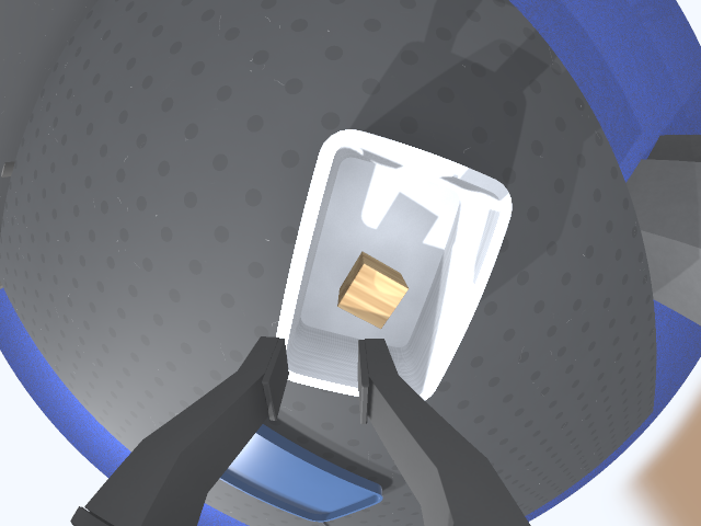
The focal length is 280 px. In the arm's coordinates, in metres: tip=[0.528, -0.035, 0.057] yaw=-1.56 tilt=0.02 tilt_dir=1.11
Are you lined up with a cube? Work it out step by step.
Cube: at (371, 290)
Going straight down, the gripper lands at: (333, 293)
Gap right in the image ~ 0.023 m
Gap up in the image ~ 0.013 m
Image right, in the arm's axes = (cos(yaw), sin(yaw)) = (cos(-1.56), sin(-1.56)) = (0.011, -1.000)
Image up, in the arm's axes = (-sin(yaw), cos(yaw)) = (1.000, 0.011)
Move = gap right * image right + gap up * image up = 0.023 * (0.011, -1.000) + 0.013 * (1.000, 0.011) = (0.013, -0.023) m
New position = tip + move = (0.528, -0.035) + (0.013, -0.023) = (0.541, -0.058) m
Distance to move = sqrt(0.013**2 + (-0.023)**2) = 0.026 m
Lined up (within 0.02 m)? 0.026 >= 0.02, so no
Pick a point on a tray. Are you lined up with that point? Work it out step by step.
Tray: at (298, 479)
Going straight down, the gripper lands at: (333, 293)
Gap right in the image ~ -0.046 m
Gap up in the image ~ -0.232 m
Image right, in the arm's axes = (cos(yaw), sin(yaw)) = (cos(-1.56), sin(-1.56)) = (0.011, -1.000)
Image up, in the arm's axes = (-sin(yaw), cos(yaw)) = (1.000, 0.011)
Move = gap right * image right + gap up * image up = -0.046 * (0.011, -1.000) + (-0.232) * (1.000, 0.011) = (-0.233, 0.043) m
New position = tip + move = (0.528, -0.035) + (-0.233, 0.043) = (0.295, 0.008) m
Distance to move = sqrt((-0.233)**2 + 0.043**2) = 0.237 m
Lined up (within 0.02 m)? 0.237 >= 0.02, so no
